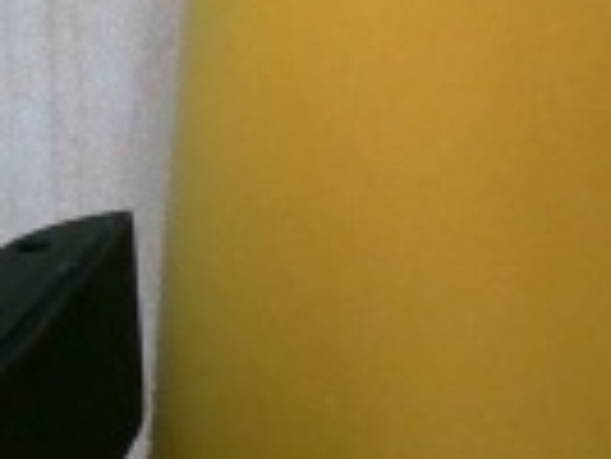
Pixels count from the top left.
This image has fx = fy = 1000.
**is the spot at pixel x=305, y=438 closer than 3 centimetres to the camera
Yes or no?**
No.

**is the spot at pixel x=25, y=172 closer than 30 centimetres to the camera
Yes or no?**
Yes.

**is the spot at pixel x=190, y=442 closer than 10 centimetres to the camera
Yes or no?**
Yes.

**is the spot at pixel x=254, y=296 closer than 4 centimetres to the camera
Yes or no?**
No.

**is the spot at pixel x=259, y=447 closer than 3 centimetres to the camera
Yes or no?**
No.

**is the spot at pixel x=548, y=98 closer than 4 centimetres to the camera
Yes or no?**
No.

